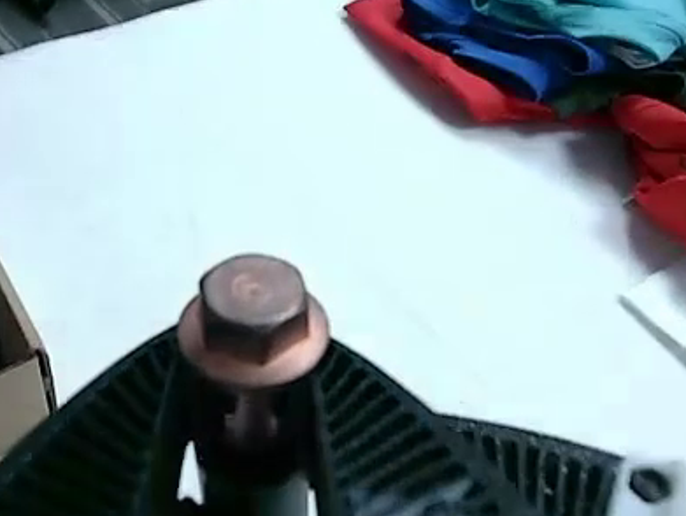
The spot at (427, 376) lies at roughly 0.359 m from the camera.
Between the spot at (35, 295) and the spot at (530, 86), the one closer to the camera is the spot at (35, 295).
The spot at (334, 272) is at a depth of 0.395 m.
The z-distance from the camera to the spot at (107, 304) is 0.360 m.
The spot at (592, 269) and the spot at (123, 50) differ in depth, and the closer of them is the spot at (592, 269).
